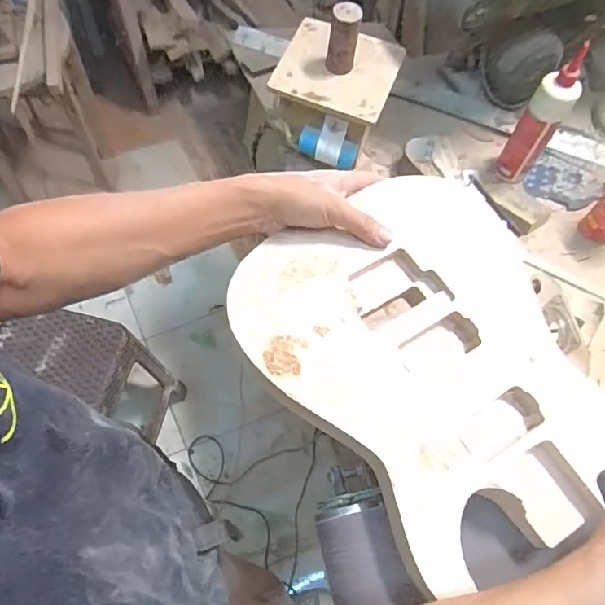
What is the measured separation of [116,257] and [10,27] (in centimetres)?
132.1

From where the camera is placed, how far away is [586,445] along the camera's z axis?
40.5cm

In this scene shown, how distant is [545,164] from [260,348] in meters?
0.841

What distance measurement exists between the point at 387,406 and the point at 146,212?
27.1 centimetres

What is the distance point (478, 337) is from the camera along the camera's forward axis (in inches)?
17.57

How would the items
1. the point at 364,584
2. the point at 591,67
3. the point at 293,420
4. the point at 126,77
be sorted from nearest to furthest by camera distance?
the point at 364,584, the point at 591,67, the point at 293,420, the point at 126,77

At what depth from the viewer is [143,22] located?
5.177 ft

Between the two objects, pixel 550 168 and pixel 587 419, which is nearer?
pixel 587 419

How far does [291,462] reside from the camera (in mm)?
1314

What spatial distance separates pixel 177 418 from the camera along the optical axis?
1.375 metres

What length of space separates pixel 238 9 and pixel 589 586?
1973 mm

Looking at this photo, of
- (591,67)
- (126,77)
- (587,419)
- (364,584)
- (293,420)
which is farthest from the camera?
(126,77)

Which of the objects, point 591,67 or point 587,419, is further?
point 591,67

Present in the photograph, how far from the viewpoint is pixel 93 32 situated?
1.782 metres

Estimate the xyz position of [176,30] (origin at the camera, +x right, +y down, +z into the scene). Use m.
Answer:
(-0.409, -0.840, 1.659)

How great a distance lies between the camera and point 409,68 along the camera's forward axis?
112.6 cm

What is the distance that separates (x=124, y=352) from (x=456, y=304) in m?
0.789

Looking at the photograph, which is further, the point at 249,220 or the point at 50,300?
the point at 249,220

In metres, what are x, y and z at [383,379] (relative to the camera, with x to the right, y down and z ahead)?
(0.074, 0.074, 0.425)

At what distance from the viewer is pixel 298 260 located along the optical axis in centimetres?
46.2

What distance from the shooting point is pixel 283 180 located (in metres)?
0.459

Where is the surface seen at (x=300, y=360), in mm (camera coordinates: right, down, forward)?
(-3, 56, 417)

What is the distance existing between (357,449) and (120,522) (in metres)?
0.202
